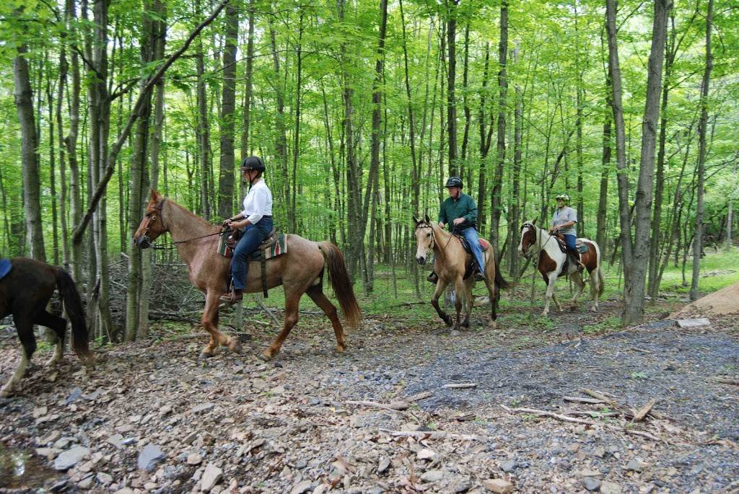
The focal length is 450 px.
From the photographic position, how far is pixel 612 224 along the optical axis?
30547 millimetres

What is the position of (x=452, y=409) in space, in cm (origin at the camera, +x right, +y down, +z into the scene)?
(84, 164, 452)

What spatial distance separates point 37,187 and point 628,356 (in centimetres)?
916

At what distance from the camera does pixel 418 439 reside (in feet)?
12.4

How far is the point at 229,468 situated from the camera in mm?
3799

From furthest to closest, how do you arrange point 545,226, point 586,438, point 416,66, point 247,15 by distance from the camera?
1. point 545,226
2. point 416,66
3. point 247,15
4. point 586,438

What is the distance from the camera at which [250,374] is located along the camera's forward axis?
5.94m

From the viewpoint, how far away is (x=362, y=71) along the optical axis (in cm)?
891

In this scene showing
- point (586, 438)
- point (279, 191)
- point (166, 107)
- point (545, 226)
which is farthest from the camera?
point (545, 226)

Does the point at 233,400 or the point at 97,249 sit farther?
the point at 97,249

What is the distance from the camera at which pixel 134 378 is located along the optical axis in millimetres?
5793

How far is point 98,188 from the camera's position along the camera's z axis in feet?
20.8

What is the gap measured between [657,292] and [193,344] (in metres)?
13.6

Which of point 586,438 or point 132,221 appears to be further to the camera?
point 132,221

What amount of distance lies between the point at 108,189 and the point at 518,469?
18.3 meters

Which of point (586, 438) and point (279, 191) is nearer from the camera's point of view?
point (586, 438)

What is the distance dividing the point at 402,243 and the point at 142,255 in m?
22.9

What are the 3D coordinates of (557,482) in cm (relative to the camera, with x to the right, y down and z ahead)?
(129, 162, 307)

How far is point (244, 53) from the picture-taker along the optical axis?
40.3ft

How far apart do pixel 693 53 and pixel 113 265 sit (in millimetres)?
19829

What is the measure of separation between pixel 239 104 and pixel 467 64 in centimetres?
903

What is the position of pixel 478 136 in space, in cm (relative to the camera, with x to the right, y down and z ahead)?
(489, -498, 2011)

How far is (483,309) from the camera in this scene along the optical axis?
1209cm
